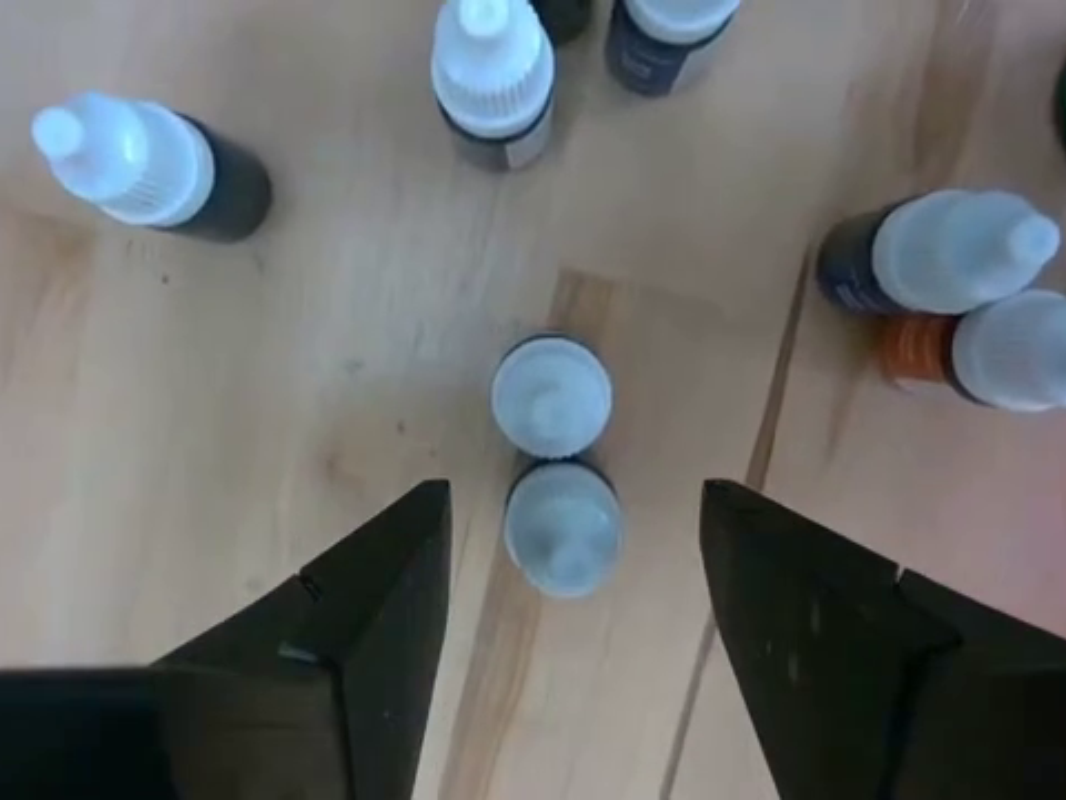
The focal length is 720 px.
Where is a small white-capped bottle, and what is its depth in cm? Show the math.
Position in the image: (562, 523)
Edges: (505, 530), (620, 530)
Span in pixels = 620 - 505 = 115 px
True span: about 1.7 cm
Distance = focal length * true span / span in pixels = 720 * 1.7 / 115 = 10.6 cm
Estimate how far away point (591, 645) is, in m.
0.142
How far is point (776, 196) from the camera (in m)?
0.133
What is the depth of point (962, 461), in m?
0.137
